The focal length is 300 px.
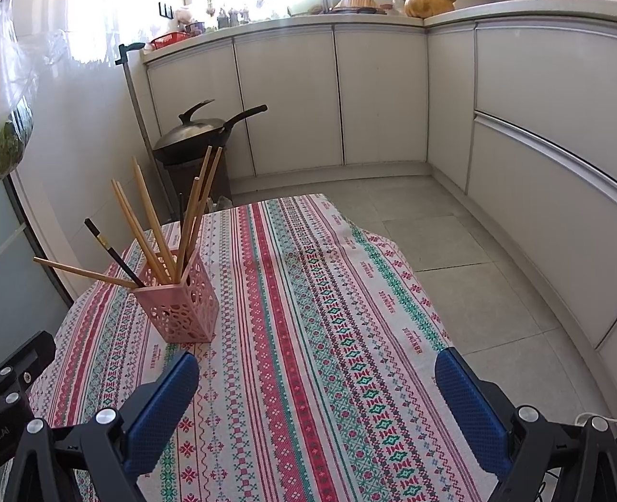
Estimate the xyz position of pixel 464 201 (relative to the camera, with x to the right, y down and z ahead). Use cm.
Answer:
(61.6, -20.6, 104.6)

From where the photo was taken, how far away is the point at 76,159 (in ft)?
2.007

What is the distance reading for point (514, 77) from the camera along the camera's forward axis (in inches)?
21.40

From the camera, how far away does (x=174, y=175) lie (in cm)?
99.7

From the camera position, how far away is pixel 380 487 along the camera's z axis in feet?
0.597

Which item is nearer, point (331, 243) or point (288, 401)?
point (288, 401)

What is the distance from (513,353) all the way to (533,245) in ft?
0.996

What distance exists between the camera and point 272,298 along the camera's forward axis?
395 millimetres

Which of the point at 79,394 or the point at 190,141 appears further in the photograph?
the point at 190,141

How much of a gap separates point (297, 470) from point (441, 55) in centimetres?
129.8

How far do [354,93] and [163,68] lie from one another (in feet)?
2.713

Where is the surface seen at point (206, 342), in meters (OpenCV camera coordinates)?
(-0.130, 0.113, 0.342)

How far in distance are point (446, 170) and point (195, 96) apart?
1101 millimetres

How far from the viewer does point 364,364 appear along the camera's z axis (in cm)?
29.3

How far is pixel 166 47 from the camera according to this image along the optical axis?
912 millimetres

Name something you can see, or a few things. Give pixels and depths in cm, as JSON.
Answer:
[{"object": "cloth", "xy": [323, 386], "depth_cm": 27.7}]

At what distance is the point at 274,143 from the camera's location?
1.226 metres

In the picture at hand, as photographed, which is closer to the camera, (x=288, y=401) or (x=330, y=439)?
(x=330, y=439)
